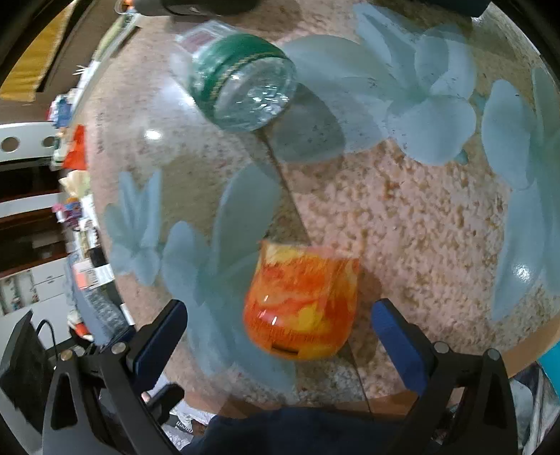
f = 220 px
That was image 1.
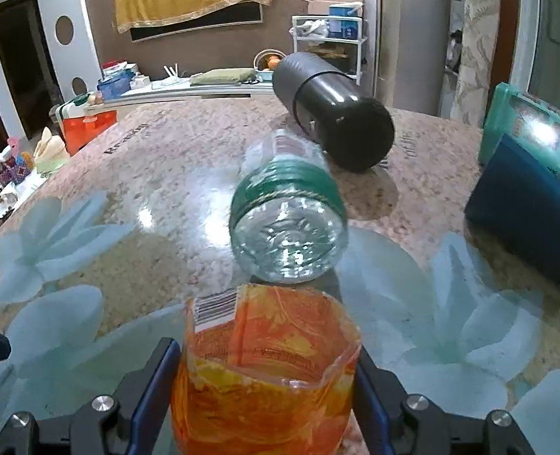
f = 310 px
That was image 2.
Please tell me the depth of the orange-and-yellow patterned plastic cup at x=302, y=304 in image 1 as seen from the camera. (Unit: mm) approx. 97 millimeters
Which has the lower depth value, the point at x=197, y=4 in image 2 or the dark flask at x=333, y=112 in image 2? the dark flask at x=333, y=112 in image 2
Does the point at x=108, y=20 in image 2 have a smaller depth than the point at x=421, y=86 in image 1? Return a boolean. false
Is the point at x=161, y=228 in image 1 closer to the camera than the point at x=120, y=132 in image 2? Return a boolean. true
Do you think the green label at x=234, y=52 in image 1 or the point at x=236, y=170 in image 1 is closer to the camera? the green label at x=234, y=52 in image 1
